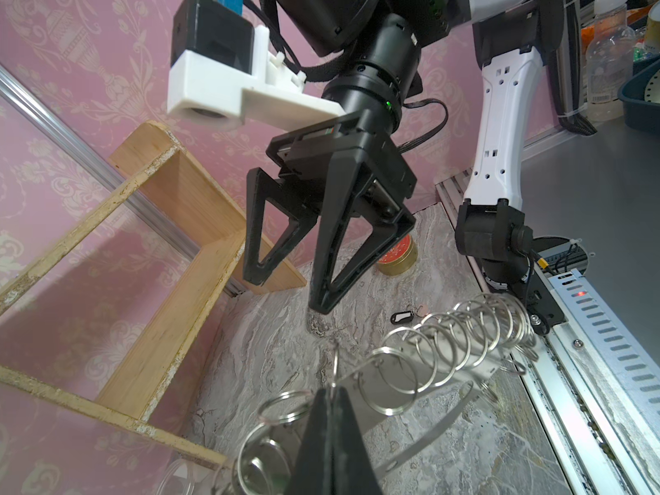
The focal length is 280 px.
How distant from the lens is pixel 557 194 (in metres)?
0.503

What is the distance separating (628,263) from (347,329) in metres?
0.444

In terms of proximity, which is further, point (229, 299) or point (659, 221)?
point (229, 299)

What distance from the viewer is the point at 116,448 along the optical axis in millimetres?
571

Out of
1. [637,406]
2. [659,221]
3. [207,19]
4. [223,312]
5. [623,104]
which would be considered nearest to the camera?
[207,19]

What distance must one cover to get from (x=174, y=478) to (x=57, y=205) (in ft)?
1.928

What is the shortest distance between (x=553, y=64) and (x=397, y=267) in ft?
1.566

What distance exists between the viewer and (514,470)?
316mm

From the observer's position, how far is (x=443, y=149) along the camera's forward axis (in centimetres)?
66.1

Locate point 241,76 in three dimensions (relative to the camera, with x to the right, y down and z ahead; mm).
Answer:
(-42, -75, 130)

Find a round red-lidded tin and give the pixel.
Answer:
(396,257)

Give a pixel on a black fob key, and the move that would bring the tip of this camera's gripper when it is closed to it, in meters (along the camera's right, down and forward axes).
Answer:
[400,317], offset (0.132, 0.072, 0.427)

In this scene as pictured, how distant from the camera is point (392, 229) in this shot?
0.170 metres

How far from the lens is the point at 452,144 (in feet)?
2.143

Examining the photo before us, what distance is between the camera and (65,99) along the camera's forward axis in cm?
63.1

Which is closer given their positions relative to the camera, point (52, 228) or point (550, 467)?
point (550, 467)

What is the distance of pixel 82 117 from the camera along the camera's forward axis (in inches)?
25.74

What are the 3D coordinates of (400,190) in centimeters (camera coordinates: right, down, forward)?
(4.1, -3.2, 16.3)

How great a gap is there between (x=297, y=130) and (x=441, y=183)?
0.601 metres
